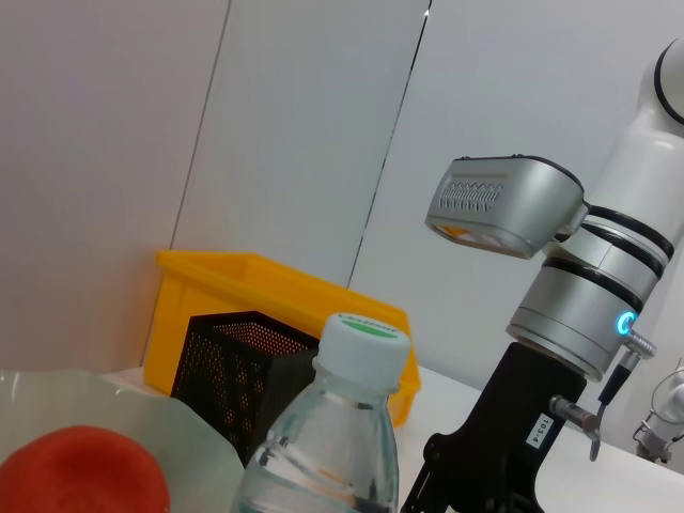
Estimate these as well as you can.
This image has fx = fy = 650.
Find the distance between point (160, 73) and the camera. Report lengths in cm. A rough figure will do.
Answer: 52 cm
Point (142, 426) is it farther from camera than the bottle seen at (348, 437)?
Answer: yes
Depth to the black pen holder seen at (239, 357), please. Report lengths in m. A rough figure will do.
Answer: 0.41 m
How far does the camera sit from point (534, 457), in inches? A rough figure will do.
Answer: 15 in
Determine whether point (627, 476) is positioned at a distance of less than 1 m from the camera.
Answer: yes
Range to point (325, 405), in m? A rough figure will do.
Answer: 0.23 m
